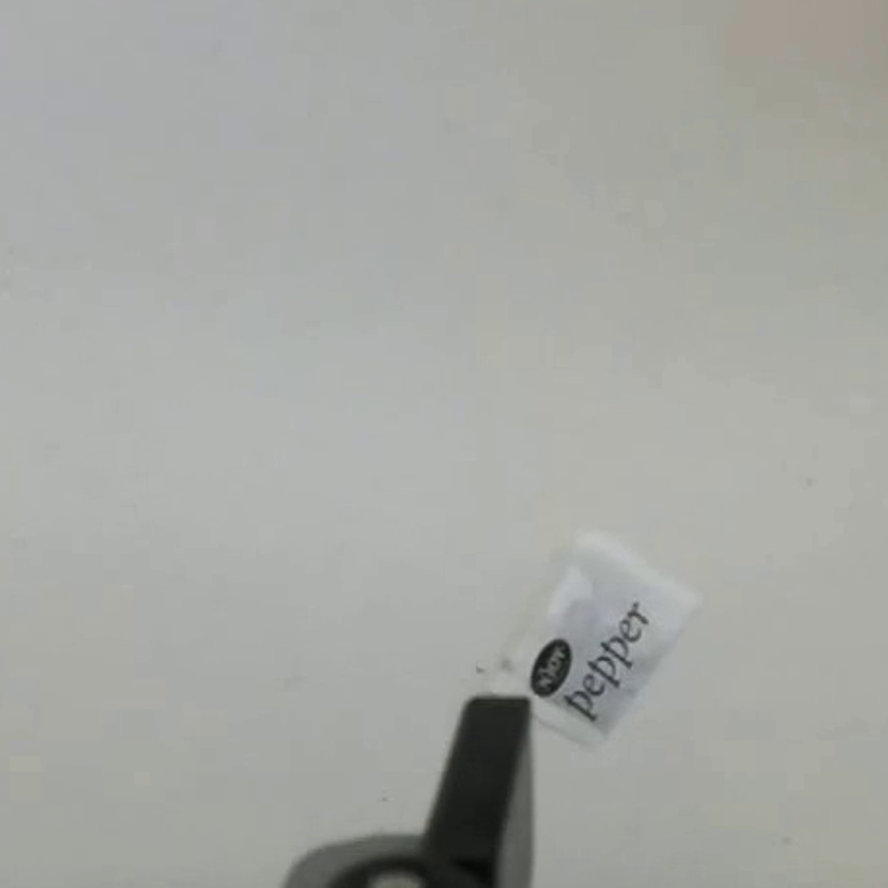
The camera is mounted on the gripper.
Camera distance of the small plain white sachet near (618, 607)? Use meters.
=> 0.287 meters
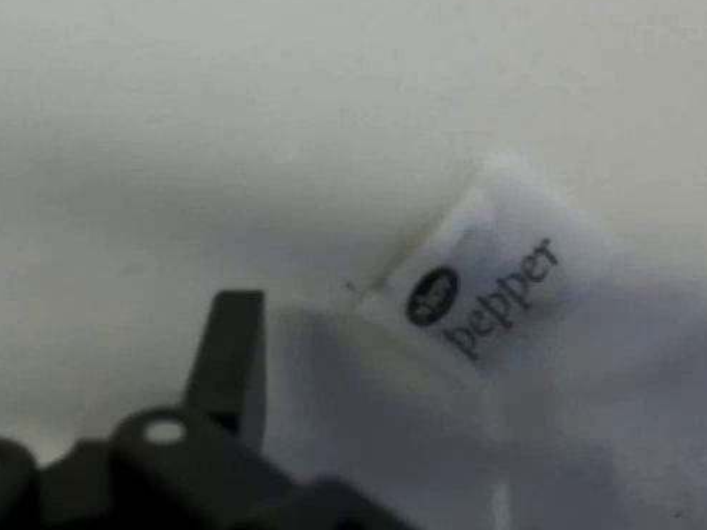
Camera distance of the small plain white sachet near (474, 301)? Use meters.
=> 0.180 meters
